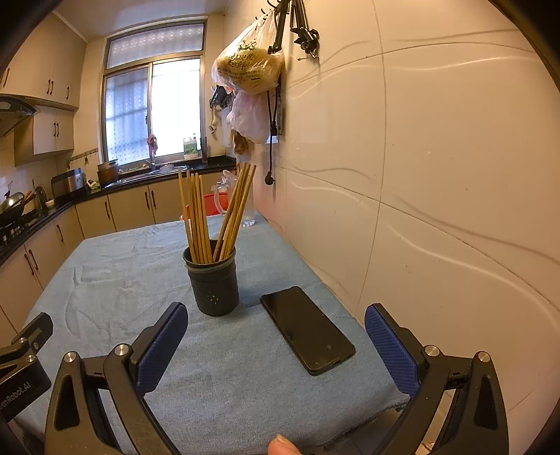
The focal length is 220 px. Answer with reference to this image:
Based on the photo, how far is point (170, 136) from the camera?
180.2 cm

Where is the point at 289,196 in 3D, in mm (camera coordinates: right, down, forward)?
(54, -163, 758)

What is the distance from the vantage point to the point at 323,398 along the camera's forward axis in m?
0.196

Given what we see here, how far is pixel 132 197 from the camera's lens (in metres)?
1.362

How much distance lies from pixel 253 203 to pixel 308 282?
339 mm

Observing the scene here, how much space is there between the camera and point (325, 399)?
0.194m

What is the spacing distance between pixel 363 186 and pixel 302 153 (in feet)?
0.906

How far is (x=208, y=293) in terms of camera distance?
0.303 meters

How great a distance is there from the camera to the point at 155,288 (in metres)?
0.376

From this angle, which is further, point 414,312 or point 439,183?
point 414,312

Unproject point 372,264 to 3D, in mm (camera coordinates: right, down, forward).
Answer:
(205, 46, 421)

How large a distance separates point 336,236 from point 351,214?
8.9cm

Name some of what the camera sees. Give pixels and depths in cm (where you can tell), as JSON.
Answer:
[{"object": "black phone", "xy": [306, 328], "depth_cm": 29.0}, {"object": "glass jug", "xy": [250, 205]}, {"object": "wall", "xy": [437, 210], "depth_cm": 25.3}]

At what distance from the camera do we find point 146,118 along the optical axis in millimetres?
1628

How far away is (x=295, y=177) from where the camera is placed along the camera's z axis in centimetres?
68.5

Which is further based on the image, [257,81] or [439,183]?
[257,81]

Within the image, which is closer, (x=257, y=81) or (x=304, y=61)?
(x=304, y=61)

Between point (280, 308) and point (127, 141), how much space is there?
7.664 ft
